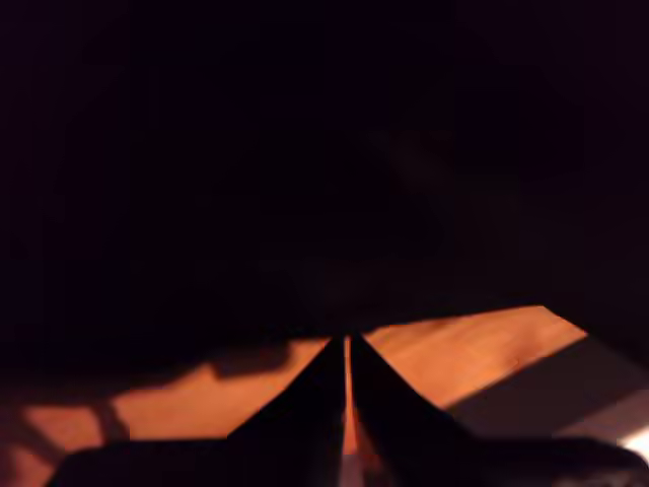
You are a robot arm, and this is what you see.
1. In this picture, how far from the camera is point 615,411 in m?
approx. 0.222 m
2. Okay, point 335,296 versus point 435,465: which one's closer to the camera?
point 435,465
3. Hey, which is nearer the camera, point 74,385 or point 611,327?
point 74,385
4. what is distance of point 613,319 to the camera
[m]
approx. 0.186 m
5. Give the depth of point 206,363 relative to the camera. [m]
approx. 0.160 m
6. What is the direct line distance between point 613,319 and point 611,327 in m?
approx. 0.005 m
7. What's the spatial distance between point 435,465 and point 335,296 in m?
approx. 0.103 m
